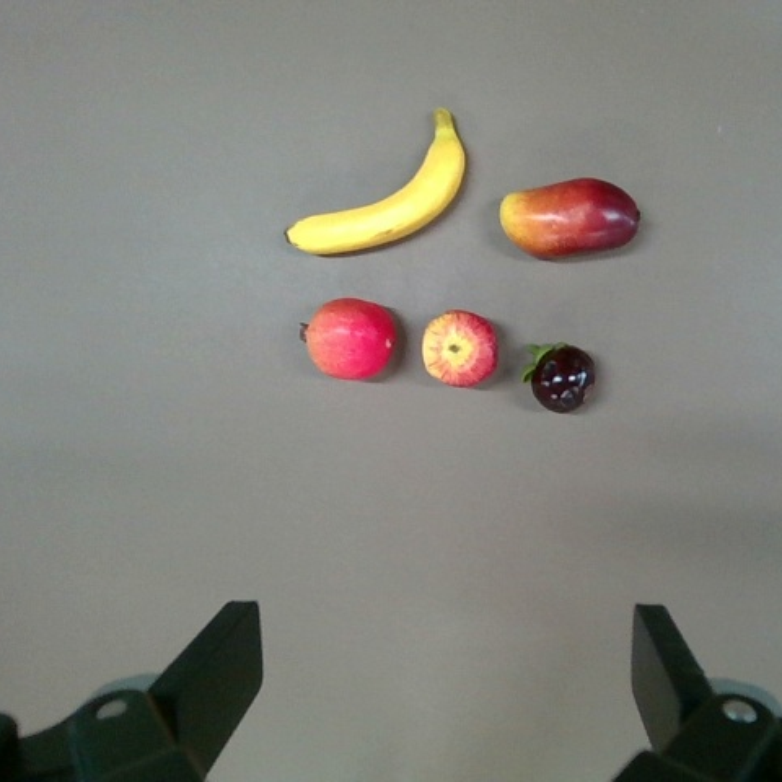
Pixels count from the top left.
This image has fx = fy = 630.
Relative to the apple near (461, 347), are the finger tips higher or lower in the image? lower
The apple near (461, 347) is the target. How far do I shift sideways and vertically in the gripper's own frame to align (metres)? 0.011 to the left, then 0.072 up
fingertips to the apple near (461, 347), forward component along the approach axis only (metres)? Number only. 0.395
